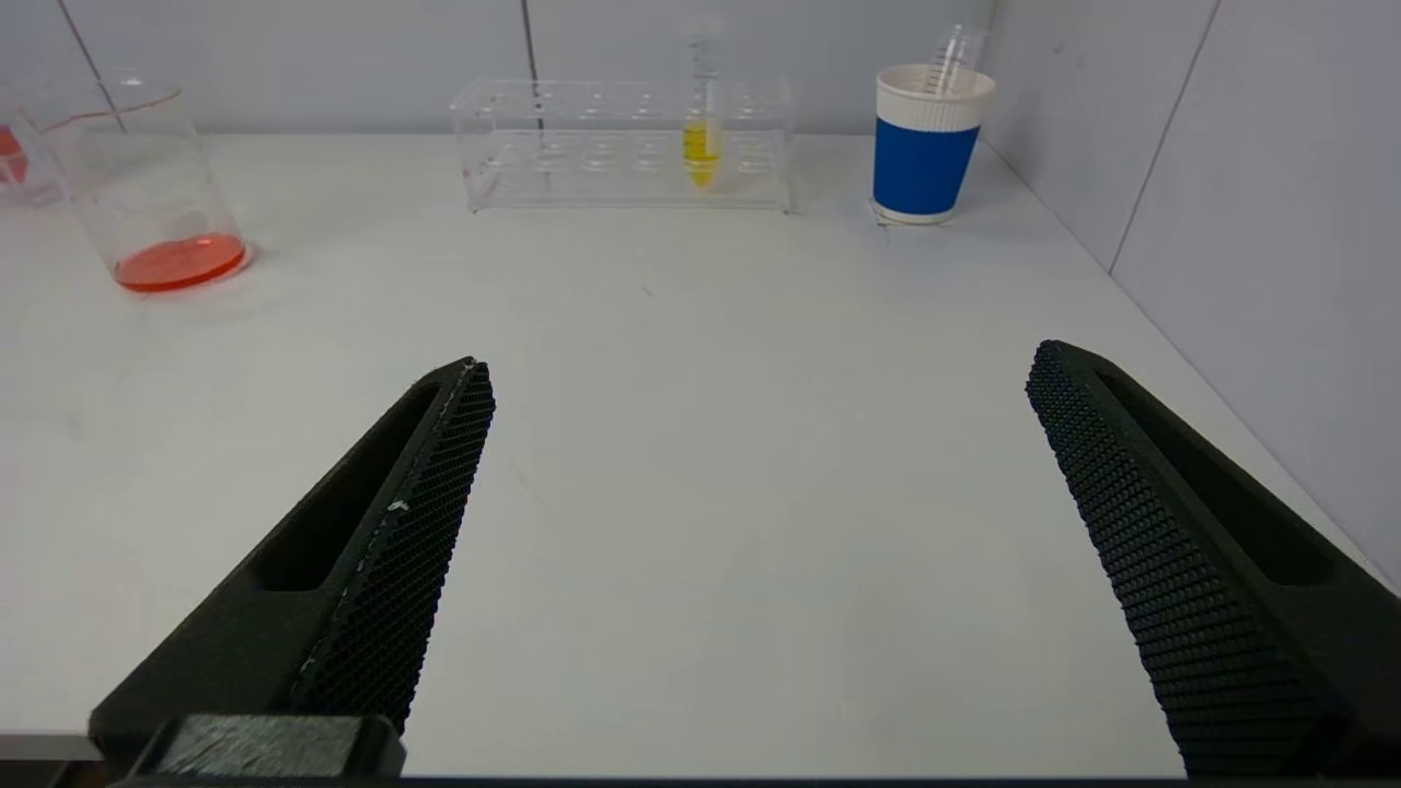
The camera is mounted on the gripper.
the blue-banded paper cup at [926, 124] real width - 6.3 cm
